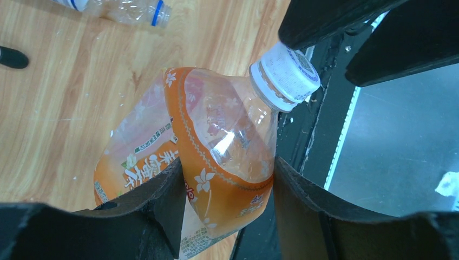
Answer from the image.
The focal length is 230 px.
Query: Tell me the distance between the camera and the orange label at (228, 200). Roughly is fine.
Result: 116 millimeters
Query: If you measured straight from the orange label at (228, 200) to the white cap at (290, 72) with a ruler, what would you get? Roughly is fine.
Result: 67 millimeters
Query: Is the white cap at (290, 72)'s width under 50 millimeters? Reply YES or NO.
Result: YES
